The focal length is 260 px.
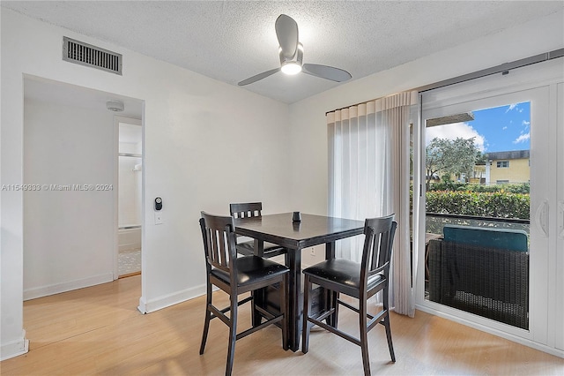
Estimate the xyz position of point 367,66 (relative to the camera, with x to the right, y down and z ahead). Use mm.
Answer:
(901, -1284, 2723)

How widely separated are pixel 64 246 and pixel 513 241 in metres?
4.69

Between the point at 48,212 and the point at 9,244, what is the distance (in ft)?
4.58

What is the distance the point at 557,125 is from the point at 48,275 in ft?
16.8

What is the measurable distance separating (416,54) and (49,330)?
4148 millimetres

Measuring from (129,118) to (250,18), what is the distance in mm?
2473

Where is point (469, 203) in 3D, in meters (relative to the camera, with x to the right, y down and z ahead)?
(1.75, 0.14, 2.40)

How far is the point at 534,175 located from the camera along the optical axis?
2.00 metres

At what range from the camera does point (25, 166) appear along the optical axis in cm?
287

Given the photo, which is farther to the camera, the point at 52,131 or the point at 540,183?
the point at 52,131

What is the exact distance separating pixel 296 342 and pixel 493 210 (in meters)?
2.03

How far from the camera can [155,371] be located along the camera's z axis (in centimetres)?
174

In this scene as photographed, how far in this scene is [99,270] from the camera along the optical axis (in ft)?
11.0

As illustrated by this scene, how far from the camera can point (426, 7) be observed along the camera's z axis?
1817 mm

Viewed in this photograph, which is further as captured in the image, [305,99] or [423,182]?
[305,99]

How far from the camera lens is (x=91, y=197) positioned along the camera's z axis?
330 cm

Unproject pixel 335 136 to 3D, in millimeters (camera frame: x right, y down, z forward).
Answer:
(667, -645, 3213)

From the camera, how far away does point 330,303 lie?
2215mm

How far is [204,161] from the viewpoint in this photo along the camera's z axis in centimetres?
303

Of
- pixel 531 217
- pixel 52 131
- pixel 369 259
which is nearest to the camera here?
pixel 369 259

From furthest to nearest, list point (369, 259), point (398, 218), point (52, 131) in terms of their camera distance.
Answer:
point (52, 131), point (398, 218), point (369, 259)

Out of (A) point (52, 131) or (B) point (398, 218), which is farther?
(A) point (52, 131)

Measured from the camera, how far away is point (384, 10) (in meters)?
1.84
